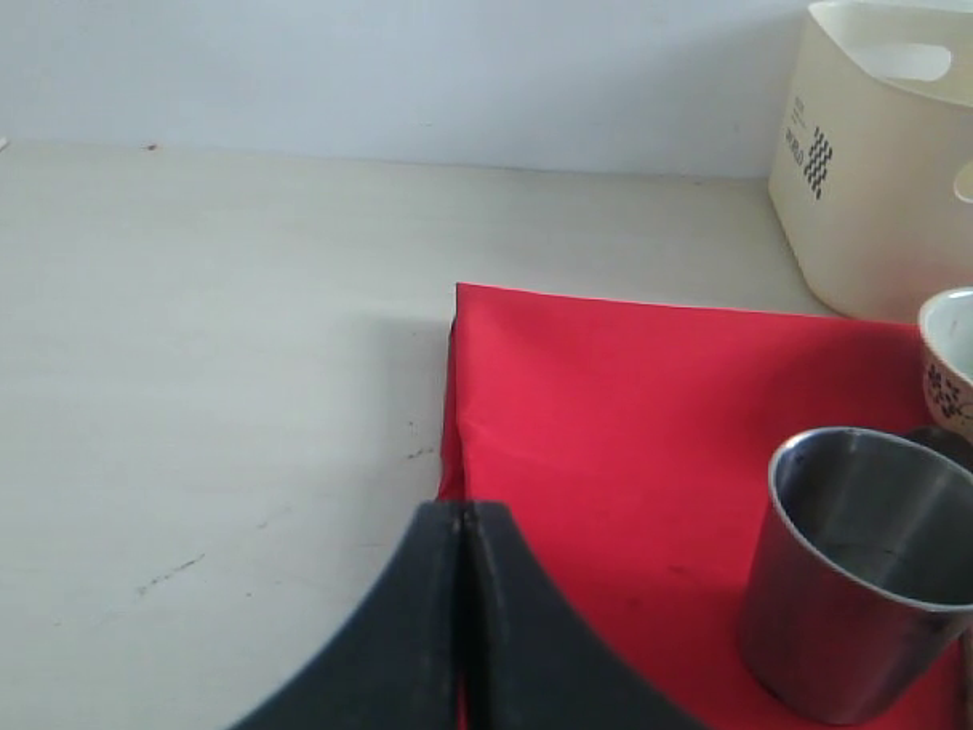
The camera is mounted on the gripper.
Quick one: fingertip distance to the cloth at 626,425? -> 28.1cm
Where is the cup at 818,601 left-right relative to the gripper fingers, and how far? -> Right by 10.8cm
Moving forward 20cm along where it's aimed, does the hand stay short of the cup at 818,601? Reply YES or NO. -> NO
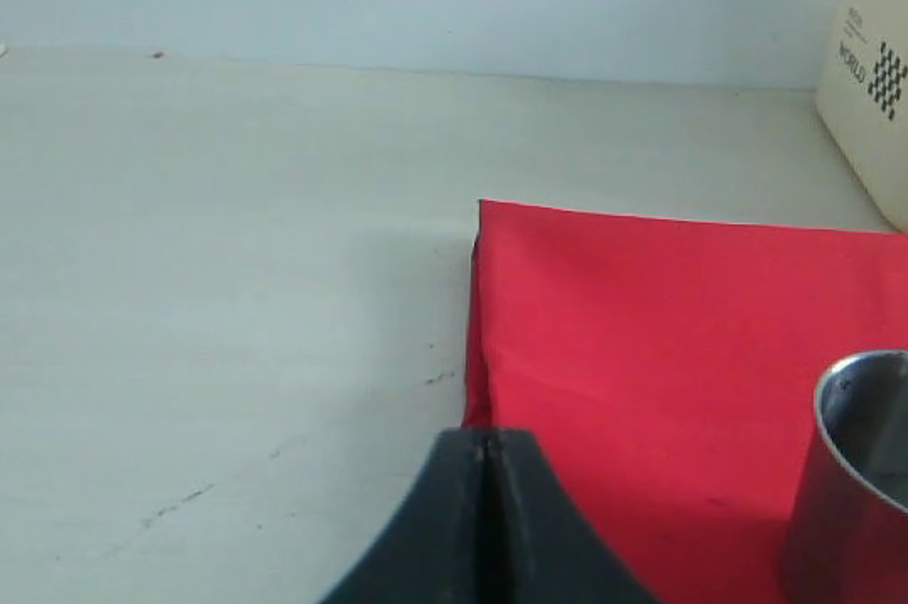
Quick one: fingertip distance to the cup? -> 16.6cm
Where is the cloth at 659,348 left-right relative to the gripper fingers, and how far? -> Right by 8.3cm
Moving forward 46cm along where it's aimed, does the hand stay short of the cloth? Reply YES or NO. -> NO
